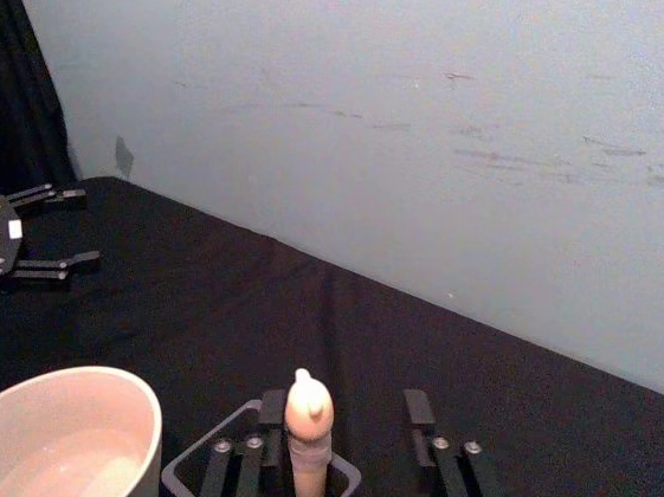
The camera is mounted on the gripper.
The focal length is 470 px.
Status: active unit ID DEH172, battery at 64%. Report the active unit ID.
DEH172
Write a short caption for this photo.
A robot gripper works over a table covered in black cloth beside a plain grey wall.
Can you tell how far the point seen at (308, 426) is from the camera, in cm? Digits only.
15.7
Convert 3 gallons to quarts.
Three gallons is 12 quarts.
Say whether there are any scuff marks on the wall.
Yes, the wall has several dark scuff marks on it.
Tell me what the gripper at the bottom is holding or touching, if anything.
Its jaws are open and not clearly gripping anything, though a pale object with a rounded, knobbed top is right by the left finger.
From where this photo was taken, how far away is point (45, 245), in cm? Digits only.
61.9
